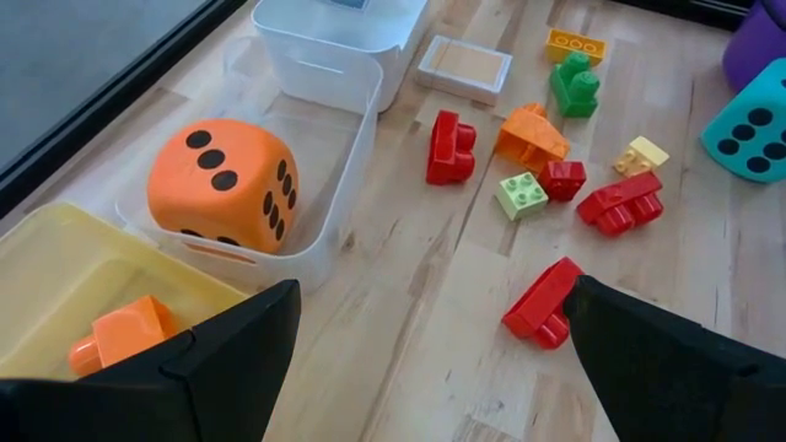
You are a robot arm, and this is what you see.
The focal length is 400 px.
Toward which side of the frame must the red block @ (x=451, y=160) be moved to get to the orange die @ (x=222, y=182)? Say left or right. left
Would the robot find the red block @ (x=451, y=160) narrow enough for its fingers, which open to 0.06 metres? Yep
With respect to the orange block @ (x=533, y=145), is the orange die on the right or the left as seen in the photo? left
